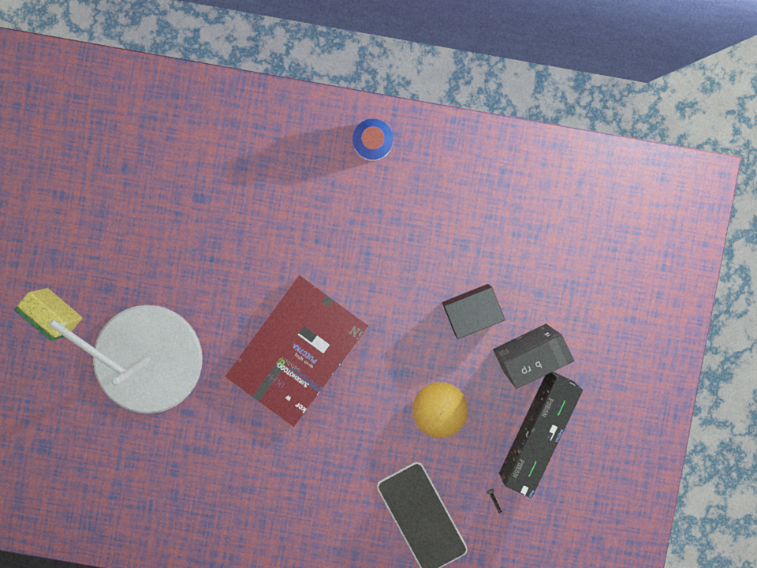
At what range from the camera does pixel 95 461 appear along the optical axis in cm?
201.6

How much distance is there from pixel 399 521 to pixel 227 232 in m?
0.48

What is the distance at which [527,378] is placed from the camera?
1836 millimetres

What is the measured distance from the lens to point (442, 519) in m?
2.02

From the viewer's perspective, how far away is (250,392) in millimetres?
1984

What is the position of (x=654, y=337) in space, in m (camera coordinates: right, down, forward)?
(0.396, 0.076, 2.009)

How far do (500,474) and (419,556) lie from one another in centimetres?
16.7

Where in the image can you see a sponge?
(46,312)

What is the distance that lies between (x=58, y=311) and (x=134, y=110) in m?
0.32

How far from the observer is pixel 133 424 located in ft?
6.61

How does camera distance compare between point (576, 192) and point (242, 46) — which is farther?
point (242, 46)

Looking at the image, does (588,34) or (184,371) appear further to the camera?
(588,34)

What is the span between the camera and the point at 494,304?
193.1 centimetres

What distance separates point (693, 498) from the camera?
2953 millimetres

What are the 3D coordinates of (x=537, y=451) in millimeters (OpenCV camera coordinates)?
(217, 229, 1920)

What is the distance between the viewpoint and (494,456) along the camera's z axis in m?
2.02

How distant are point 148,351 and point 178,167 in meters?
0.26

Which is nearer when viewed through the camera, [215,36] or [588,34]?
[588,34]
